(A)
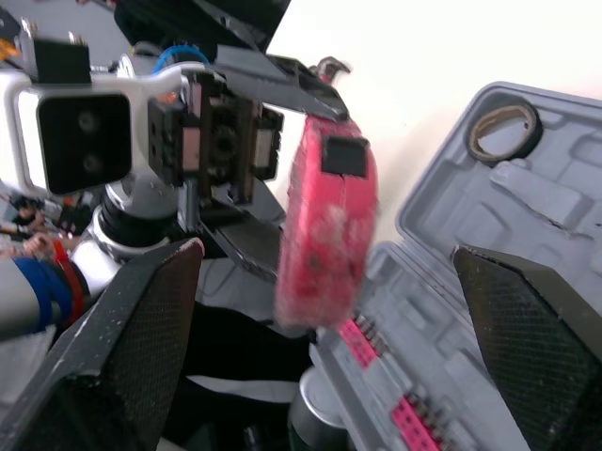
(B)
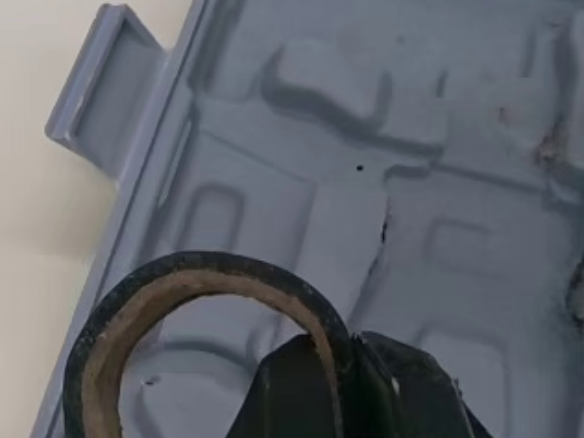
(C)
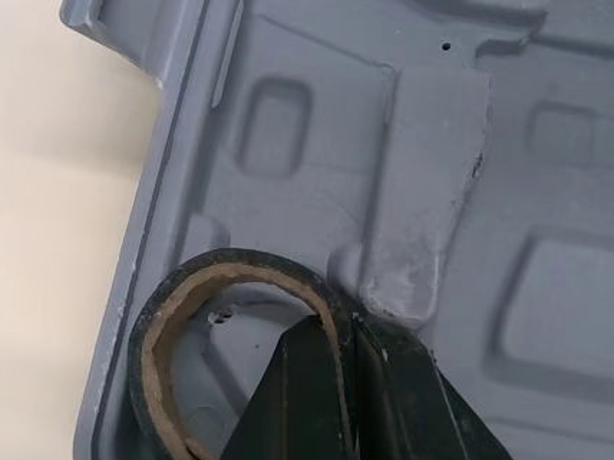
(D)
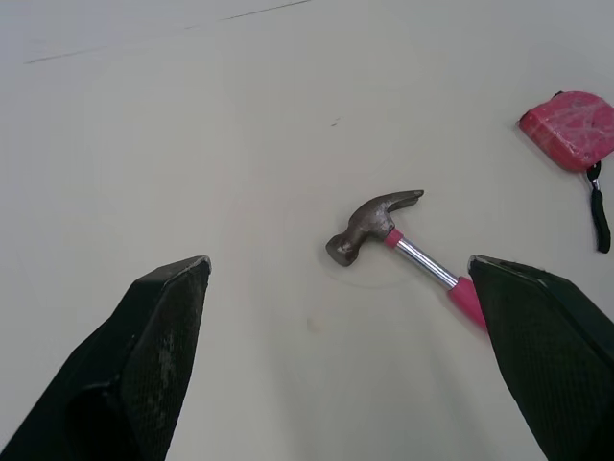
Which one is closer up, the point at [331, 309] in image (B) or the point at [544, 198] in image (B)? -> The point at [331, 309] in image (B).
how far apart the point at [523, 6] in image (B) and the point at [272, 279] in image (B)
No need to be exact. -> Approximately 16 centimetres.
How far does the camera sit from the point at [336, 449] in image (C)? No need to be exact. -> Approximately 6 centimetres.
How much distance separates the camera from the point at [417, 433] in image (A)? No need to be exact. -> Approximately 22 centimetres.
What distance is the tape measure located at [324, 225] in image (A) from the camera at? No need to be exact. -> Approximately 9 centimetres.
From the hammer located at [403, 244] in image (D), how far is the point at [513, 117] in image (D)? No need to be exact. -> Approximately 15 centimetres.
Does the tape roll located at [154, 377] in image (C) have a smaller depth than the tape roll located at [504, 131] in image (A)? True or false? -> True.
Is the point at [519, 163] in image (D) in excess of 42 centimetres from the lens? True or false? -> False.
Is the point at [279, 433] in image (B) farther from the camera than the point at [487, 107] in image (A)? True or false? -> False.
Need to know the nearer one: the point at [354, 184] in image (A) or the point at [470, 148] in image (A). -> The point at [354, 184] in image (A).
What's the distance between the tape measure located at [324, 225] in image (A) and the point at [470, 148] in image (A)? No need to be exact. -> Approximately 19 centimetres.
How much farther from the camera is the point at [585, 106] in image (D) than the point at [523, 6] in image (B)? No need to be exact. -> 5 centimetres.
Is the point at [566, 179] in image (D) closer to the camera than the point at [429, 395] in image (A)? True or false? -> False.
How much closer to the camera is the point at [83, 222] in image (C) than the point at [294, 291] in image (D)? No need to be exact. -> 12 centimetres.
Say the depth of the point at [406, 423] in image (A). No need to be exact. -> Approximately 22 centimetres.
